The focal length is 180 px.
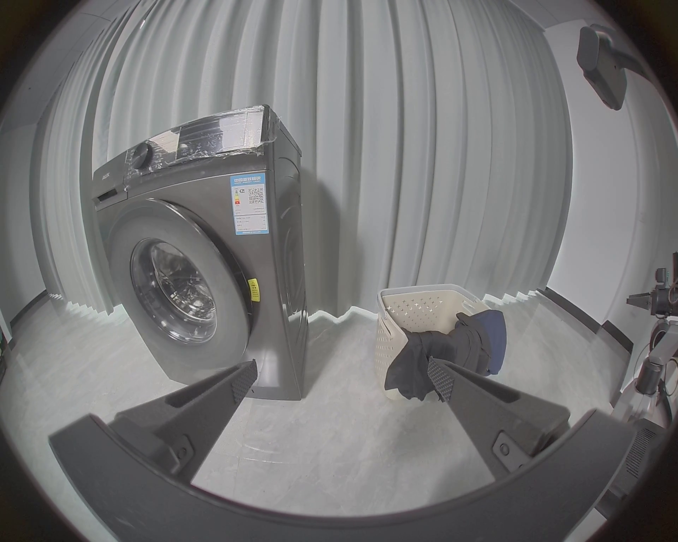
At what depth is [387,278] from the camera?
3.314ft

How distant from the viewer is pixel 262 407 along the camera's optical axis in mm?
544

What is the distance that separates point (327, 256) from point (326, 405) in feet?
2.209

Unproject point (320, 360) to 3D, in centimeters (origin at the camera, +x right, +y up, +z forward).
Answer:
(-8.1, -40.3, 77.8)

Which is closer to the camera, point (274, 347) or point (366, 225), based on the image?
point (274, 347)

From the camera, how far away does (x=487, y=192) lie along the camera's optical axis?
0.818 metres

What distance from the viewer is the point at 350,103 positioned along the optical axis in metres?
0.634

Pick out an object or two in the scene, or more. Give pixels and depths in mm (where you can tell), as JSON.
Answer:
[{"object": "stand", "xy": [654, 339]}, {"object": "basket", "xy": [423, 314], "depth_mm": 728}]

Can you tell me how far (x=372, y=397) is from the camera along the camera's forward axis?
60.5cm

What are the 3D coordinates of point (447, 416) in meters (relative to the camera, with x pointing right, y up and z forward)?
(0.399, -0.532, 0.495)

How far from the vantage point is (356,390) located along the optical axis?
635 millimetres

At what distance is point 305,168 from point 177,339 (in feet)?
2.707

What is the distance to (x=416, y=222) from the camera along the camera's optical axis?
0.875 m

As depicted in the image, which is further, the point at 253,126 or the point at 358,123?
the point at 358,123

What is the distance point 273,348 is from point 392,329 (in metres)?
0.331

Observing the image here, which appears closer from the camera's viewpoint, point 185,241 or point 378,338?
point 185,241

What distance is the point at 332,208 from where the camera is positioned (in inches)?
32.56

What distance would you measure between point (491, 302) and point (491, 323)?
1009 millimetres
